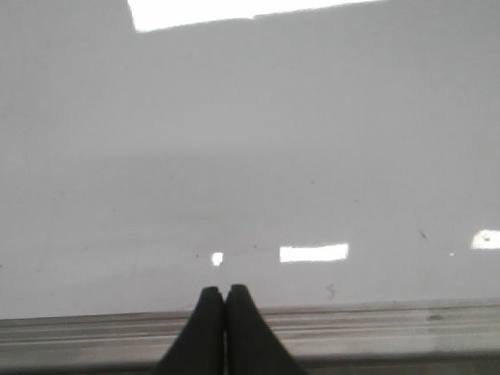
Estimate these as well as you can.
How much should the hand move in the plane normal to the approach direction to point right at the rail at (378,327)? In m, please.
It's 0.057 metres to the right and 0.030 metres down in the gripper's frame.
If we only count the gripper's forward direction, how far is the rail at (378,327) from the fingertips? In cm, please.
I'd say 3.4 centimetres.
